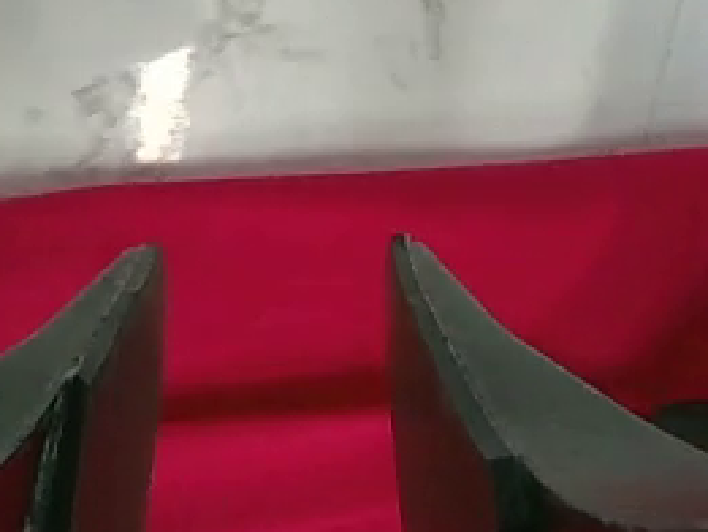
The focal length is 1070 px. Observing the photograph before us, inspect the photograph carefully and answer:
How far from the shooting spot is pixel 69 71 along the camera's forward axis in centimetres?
17.8

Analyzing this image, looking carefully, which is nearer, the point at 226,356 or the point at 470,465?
the point at 470,465

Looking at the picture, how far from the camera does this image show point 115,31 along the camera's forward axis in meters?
0.178

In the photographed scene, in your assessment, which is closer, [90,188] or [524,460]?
[524,460]

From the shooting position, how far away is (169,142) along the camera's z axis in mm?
192

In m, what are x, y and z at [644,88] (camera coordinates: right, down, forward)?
(0.062, -0.038, 0.230)

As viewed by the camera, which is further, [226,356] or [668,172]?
[668,172]

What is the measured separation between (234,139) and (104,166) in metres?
0.025

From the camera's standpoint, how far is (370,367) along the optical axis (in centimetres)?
23.3

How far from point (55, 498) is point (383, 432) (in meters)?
0.167

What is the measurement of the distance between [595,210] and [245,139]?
0.084 metres

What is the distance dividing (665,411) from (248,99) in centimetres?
13.5

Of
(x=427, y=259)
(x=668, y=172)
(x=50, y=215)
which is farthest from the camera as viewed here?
(x=668, y=172)

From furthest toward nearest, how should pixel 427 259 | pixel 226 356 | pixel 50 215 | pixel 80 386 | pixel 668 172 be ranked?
pixel 668 172 > pixel 226 356 > pixel 50 215 > pixel 427 259 > pixel 80 386

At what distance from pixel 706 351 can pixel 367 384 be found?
9.2cm

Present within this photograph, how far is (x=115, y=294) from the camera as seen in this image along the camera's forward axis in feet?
0.388

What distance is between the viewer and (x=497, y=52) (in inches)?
8.30

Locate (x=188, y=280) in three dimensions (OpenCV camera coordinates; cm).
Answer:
(-3.2, 0.3, 20.5)

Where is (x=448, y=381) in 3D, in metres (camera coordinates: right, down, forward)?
(0.008, 0.010, 0.095)

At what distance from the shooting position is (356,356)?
23.0cm

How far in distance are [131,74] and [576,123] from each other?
3.82 inches

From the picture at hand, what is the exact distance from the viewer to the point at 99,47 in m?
0.178

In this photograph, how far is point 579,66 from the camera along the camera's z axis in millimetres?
220
